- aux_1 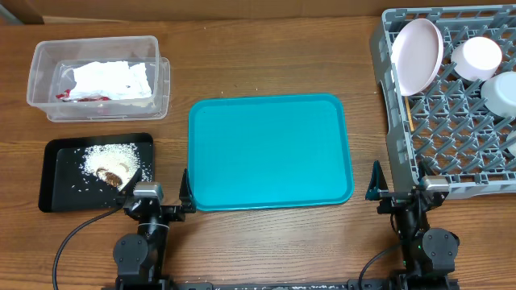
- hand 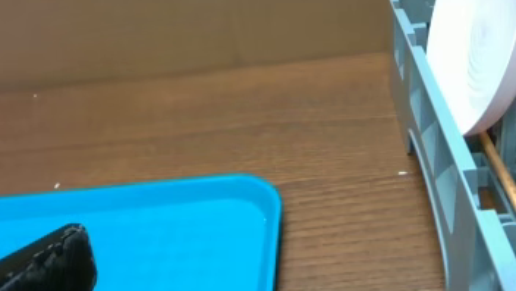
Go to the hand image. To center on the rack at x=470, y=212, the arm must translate right.
